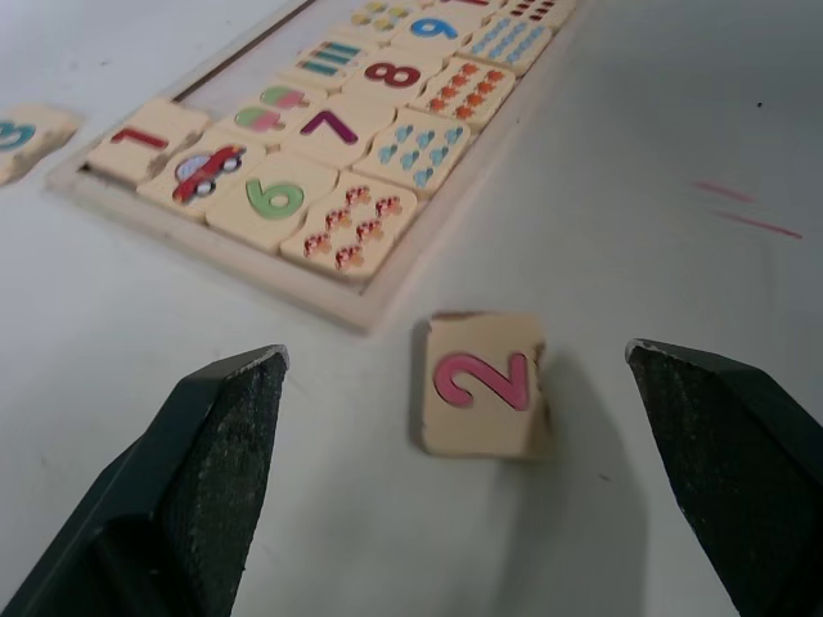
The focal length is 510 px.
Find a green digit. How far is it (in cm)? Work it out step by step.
Pixel: (261, 199)
Edges: (246, 196), (301, 205)
Apparent size = sqrt((301 - 246)^2 + (205 - 196)^2) = 56 px
True size ≈ 1.7 cm
Distance = focal length * true size / apparent size = 510 * 1.7 / 56 = 15.5 cm
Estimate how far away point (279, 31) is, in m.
0.220
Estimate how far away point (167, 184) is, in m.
0.156
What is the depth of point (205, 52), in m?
0.214
